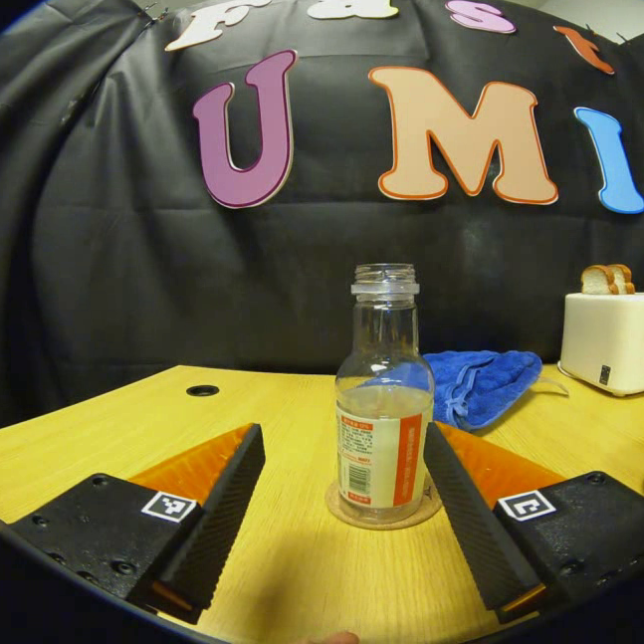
**If each half of the frame held a separate inventory, which half's inventory, left or right, would contain the toaster?**
right

**Suppose the bottle at (382, 376) gets towed away from the toaster. Which side of the bottle at (382, 376) is at the front, left or right?**
left

